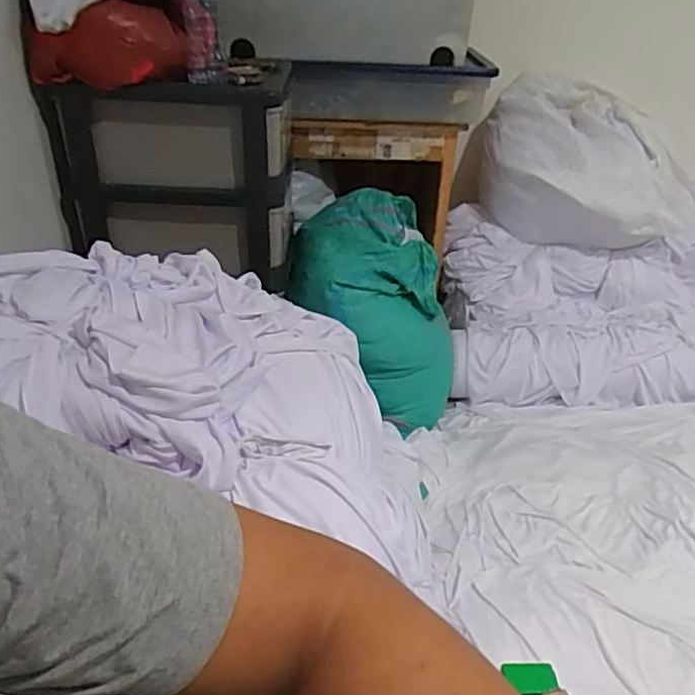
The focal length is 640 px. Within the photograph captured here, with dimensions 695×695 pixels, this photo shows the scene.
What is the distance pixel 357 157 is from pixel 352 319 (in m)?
0.547

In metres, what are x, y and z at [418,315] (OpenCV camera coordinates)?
(0.184, -0.081, 1.642)

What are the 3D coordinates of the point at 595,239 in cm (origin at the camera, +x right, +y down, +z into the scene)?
(74.4, -32.2, 190.8)

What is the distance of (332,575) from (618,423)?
161.7 centimetres

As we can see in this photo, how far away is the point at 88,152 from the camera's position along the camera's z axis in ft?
4.676

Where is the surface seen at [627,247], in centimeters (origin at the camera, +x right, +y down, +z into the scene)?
(87.2, -30.9, 197.5)

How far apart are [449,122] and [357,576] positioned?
5.274 ft

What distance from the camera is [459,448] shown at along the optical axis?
65.72 inches

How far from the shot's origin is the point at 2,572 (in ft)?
0.796

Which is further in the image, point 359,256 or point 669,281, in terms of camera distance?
point 669,281

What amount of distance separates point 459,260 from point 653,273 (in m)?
0.619

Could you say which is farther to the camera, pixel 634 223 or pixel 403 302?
pixel 634 223

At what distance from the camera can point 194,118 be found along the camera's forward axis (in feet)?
4.502

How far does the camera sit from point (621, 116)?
1903 millimetres

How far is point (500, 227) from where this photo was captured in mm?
2001

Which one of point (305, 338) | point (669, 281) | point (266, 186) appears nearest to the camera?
point (305, 338)

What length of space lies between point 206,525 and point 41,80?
134.5 cm

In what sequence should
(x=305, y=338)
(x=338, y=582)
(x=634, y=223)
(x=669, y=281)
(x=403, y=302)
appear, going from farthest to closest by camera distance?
(x=669, y=281) → (x=634, y=223) → (x=403, y=302) → (x=305, y=338) → (x=338, y=582)

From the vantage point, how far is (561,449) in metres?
1.609

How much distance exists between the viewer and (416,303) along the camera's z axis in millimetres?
1637

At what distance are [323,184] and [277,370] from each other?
1.035m

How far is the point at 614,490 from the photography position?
1481mm
